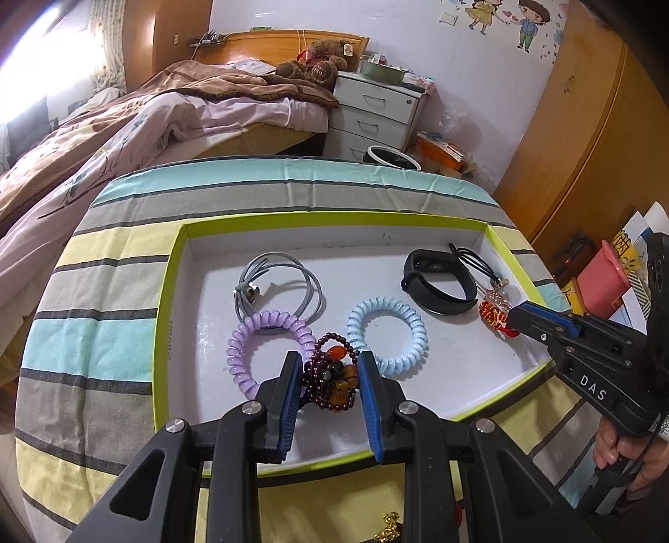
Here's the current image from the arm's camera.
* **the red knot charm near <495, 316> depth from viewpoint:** 7.1 inches.
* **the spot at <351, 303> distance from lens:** 6.8 inches.
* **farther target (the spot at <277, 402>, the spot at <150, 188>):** The spot at <150, 188>.
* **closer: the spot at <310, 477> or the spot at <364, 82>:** The spot at <310, 477>.
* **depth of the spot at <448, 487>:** 1.7 inches.
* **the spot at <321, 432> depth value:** 4.7 inches.
